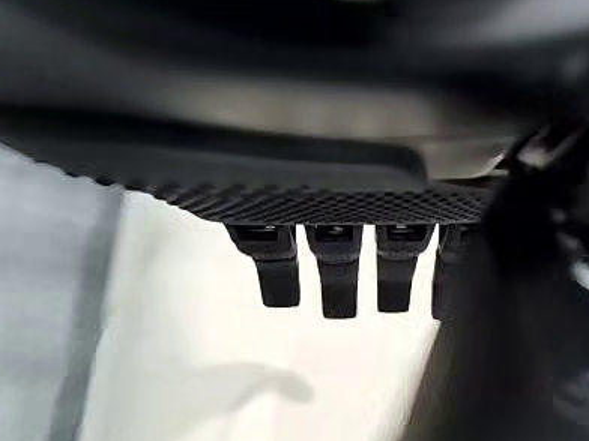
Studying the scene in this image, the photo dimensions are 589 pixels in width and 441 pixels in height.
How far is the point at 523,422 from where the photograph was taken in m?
0.05

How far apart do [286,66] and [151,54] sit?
0.01 meters

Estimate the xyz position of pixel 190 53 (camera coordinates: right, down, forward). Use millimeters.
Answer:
(-10, -17, 53)

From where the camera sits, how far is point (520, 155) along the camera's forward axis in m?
0.06

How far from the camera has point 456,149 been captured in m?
0.06

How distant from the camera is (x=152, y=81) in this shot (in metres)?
0.06

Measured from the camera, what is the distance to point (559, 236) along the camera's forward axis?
0.170 feet

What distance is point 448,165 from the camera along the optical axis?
0.06 m

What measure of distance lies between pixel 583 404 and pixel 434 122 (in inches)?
1.49

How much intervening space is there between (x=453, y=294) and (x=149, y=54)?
49mm

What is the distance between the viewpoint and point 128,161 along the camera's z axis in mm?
68

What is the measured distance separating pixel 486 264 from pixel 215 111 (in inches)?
1.56

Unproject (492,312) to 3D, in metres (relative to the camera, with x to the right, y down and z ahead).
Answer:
(0.026, 0.012, 0.057)

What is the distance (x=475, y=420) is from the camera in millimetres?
57

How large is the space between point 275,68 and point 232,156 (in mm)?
15

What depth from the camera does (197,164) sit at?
0.07 meters

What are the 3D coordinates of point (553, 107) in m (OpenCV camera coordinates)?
(0.028, -0.013, 0.048)
